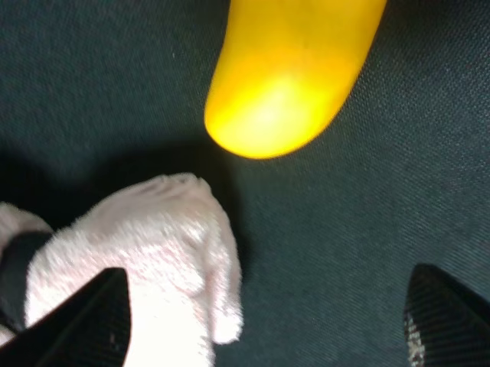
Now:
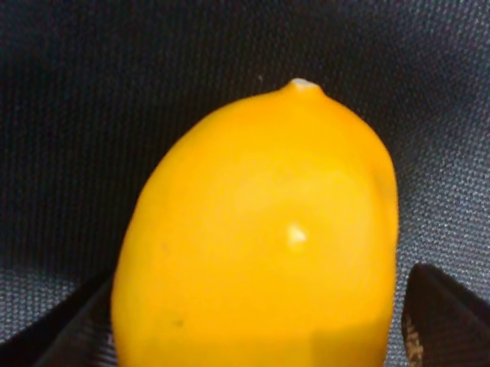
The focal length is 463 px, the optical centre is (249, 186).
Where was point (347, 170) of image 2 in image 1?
out of view
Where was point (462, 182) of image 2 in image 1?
out of view
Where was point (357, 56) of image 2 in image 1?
out of view
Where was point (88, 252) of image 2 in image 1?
out of view
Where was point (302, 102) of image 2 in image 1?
out of view
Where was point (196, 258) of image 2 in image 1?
out of view
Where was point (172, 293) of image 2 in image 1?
out of view
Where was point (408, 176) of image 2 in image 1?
out of view
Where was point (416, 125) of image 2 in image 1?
out of view
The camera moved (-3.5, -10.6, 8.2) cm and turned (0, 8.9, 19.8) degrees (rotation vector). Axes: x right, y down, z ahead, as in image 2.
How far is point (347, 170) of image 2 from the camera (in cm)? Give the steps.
Same point in image 1: out of view, so can't triangulate
Depth: about 8.3 cm
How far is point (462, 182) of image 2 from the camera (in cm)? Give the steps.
Same point in image 1: out of view, so can't triangulate
Depth: about 13.8 cm
